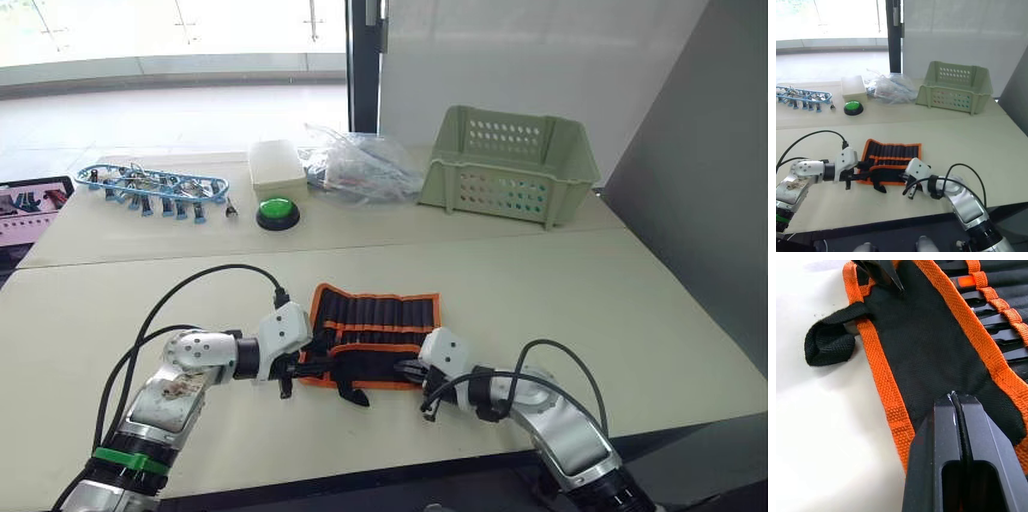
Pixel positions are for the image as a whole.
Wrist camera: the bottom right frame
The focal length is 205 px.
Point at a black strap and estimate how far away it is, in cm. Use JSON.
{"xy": [826, 344], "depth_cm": 11.5}
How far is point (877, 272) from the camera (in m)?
0.135
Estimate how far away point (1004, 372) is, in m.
0.101
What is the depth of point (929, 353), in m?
0.117
